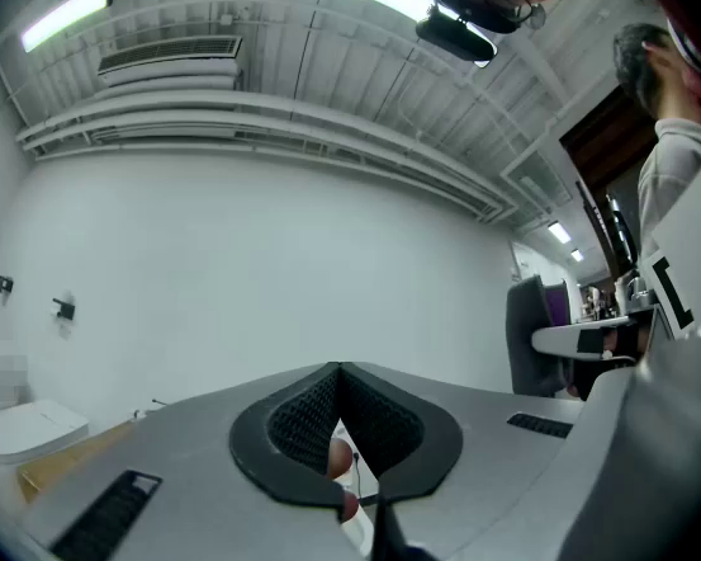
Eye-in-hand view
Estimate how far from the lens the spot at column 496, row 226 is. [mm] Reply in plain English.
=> The camera sees the spot at column 496, row 226 at a depth of 2589mm.
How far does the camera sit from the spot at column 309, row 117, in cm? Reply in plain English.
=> The z-distance from the camera to the spot at column 309, row 117 is 123.0cm.
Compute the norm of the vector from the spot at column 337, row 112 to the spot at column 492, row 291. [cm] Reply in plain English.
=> The spot at column 492, row 291 lies at a distance from the spot at column 337, row 112 of about 232.3cm.
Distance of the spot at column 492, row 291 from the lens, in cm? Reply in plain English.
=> The depth of the spot at column 492, row 291 is 194.8cm.
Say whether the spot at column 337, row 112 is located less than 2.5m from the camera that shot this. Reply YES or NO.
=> YES.
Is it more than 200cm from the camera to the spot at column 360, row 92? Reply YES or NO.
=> NO.
